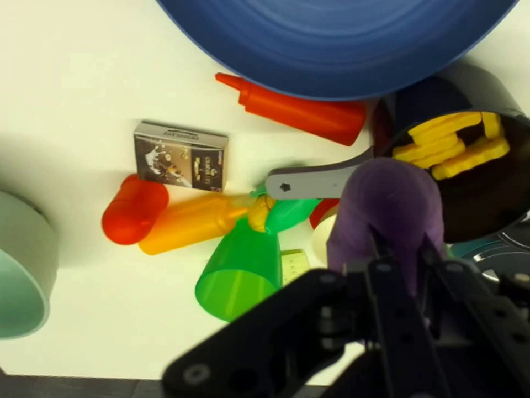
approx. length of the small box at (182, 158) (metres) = 0.075
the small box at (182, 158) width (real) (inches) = 2.0
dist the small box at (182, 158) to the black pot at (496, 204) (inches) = 10.1
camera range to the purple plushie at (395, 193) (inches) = 6.4
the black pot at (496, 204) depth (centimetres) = 31.4
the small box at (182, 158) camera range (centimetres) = 33.9
